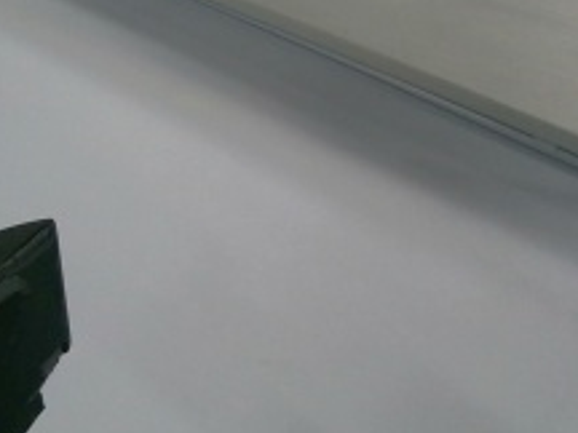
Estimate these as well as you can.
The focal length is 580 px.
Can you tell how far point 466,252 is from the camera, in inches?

~8.2 in

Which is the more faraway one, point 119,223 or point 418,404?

point 119,223

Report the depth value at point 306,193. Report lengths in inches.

~9.1 in

